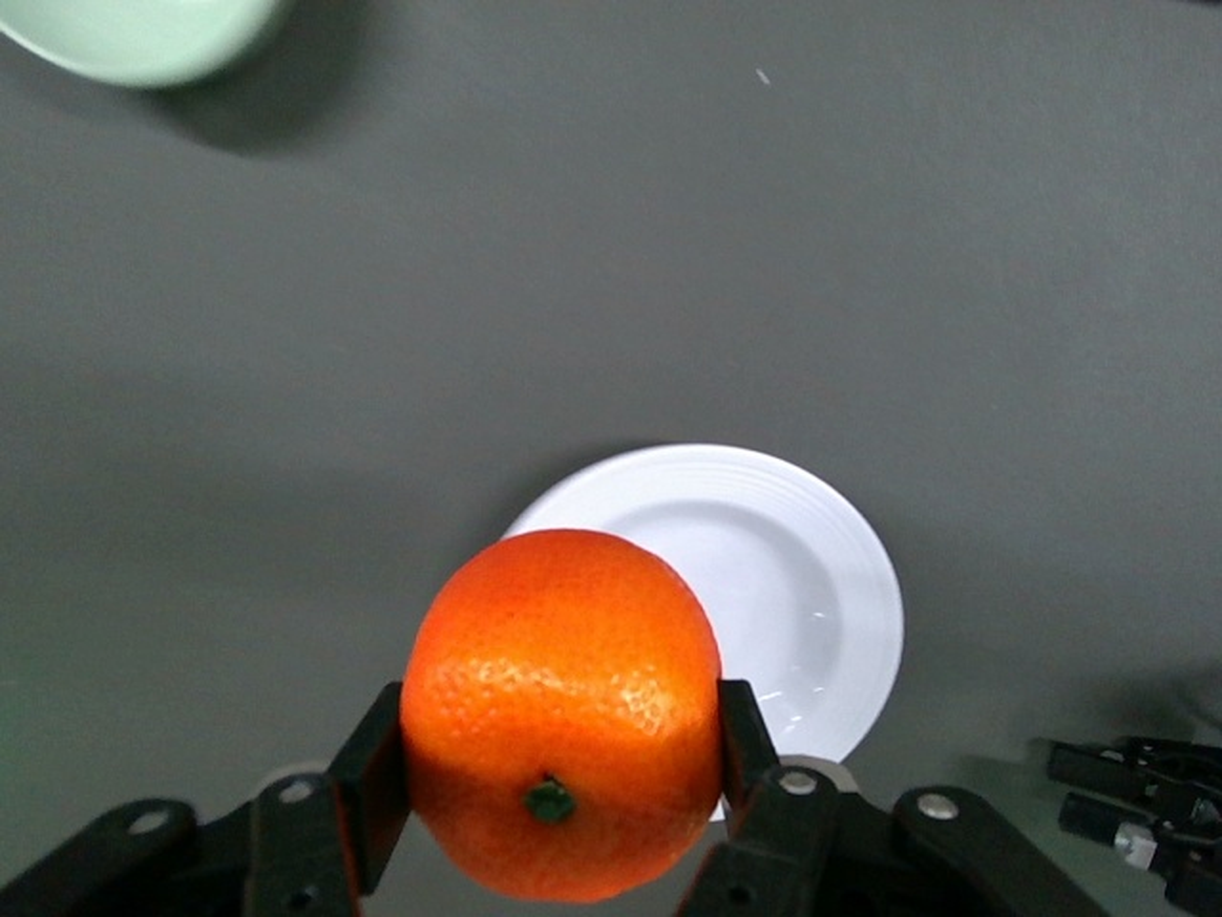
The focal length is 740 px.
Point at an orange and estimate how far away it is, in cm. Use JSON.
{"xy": [558, 711], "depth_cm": 12.4}
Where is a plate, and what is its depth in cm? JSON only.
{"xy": [787, 568], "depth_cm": 39.5}
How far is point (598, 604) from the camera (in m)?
0.134
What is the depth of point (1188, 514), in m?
0.405
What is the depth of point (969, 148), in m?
0.349
